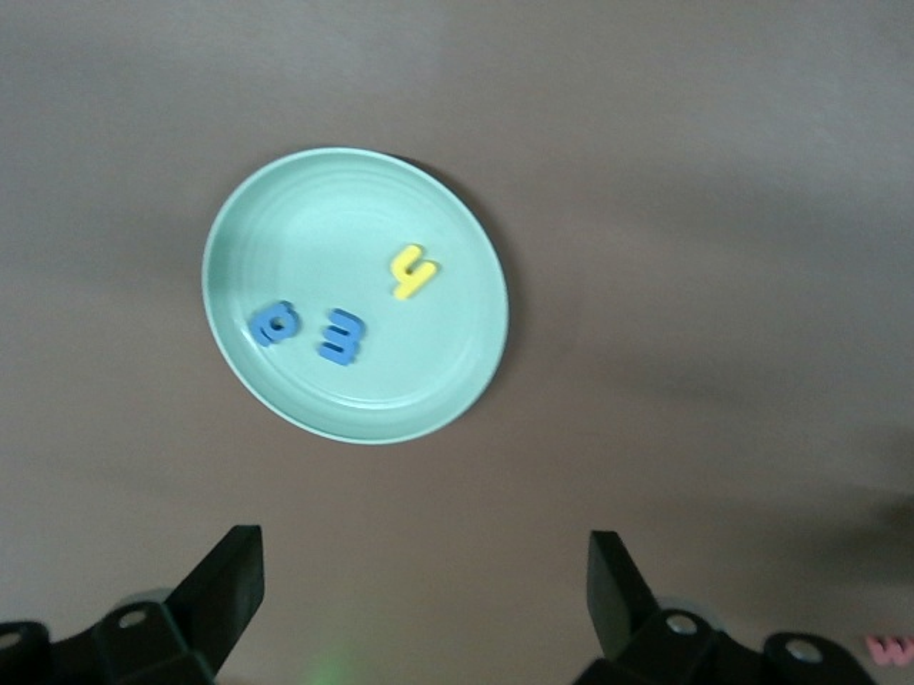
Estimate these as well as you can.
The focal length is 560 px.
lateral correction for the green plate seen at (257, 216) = left
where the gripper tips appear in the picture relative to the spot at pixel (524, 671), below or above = above
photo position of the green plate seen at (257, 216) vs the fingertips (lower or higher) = higher
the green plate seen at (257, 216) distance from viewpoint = 351 mm
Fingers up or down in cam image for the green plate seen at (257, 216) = up
